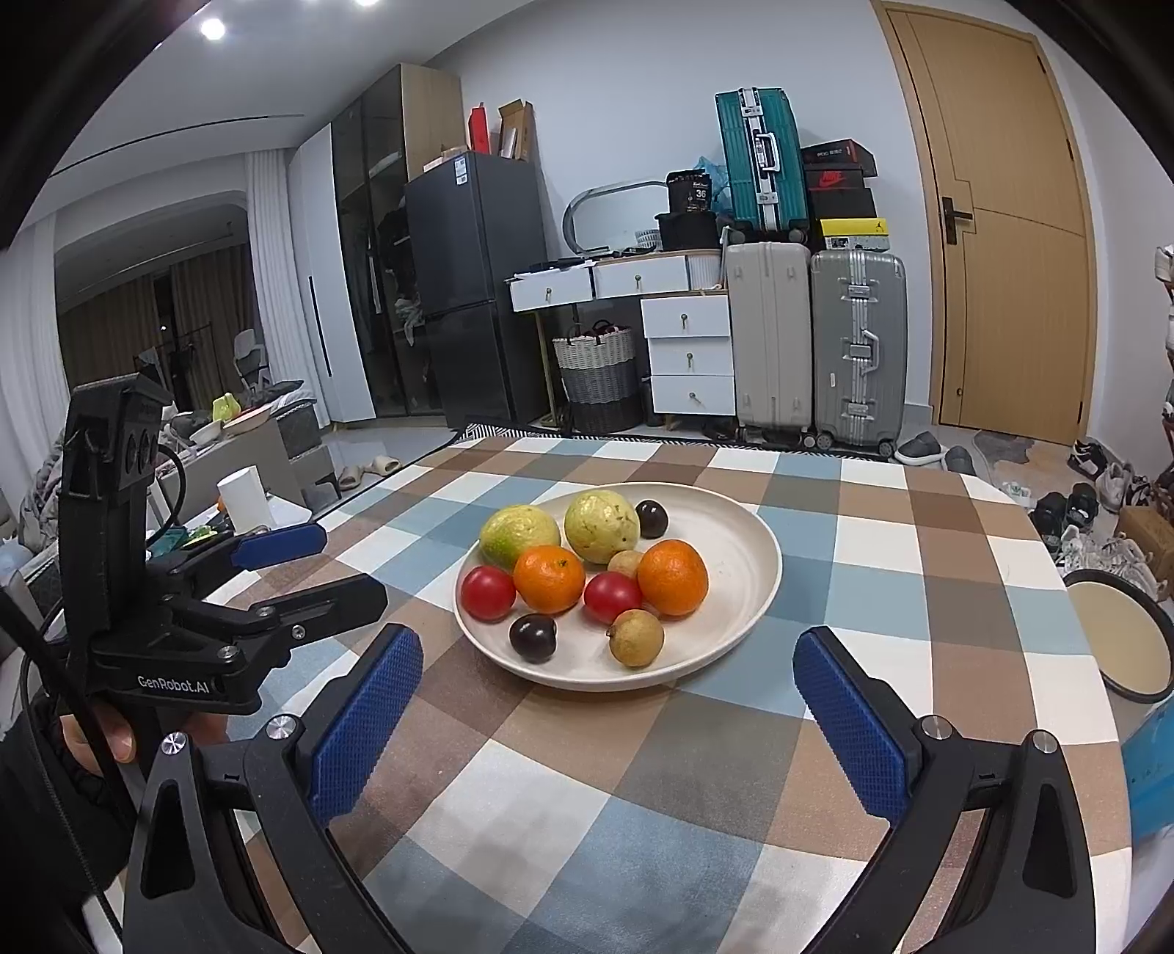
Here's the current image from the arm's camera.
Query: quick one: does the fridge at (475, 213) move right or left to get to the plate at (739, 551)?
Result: right
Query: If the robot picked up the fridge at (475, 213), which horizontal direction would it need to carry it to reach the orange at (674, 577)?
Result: right
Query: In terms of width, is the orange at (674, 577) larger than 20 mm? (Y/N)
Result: Y
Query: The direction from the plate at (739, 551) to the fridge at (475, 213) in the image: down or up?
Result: up
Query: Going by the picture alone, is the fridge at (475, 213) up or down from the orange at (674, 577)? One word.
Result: up
